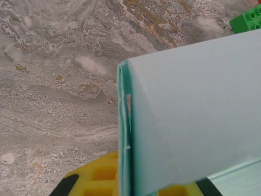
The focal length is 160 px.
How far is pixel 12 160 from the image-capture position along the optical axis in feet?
0.471

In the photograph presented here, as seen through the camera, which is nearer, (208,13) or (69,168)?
(69,168)

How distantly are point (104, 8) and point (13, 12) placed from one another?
0.085m

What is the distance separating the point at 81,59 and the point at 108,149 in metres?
0.095

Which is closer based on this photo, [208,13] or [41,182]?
[41,182]

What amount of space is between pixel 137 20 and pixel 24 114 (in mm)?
150

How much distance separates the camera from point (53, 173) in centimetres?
15.2

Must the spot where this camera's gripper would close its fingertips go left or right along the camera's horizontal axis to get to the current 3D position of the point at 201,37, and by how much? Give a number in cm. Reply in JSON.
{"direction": "right", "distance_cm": 8.5}

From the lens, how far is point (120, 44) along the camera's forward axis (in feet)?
0.565

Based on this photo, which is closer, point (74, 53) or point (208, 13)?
point (74, 53)

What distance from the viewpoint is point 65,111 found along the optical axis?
6.15 inches

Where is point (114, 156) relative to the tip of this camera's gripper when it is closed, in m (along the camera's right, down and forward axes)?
(-0.010, -0.006, -0.013)

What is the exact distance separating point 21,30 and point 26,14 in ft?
0.051

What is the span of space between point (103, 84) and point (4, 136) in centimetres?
10.1

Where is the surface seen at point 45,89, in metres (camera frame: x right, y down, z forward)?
(-0.083, -0.008, 0.152)

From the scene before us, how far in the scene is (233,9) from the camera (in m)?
0.213

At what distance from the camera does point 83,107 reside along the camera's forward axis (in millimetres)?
161

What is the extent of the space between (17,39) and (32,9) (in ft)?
0.106

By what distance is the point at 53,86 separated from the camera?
0.505 feet

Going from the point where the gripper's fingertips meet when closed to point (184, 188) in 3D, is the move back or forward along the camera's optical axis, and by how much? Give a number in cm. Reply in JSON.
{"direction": "back", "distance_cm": 3.6}

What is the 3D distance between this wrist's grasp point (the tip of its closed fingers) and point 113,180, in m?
0.035

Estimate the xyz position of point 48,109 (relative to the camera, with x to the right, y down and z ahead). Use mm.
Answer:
(-80, 10, 152)

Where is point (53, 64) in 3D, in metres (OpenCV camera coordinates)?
(-0.077, -0.033, 0.155)

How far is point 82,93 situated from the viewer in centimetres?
16.1

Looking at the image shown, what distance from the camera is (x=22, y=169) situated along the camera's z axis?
0.145m
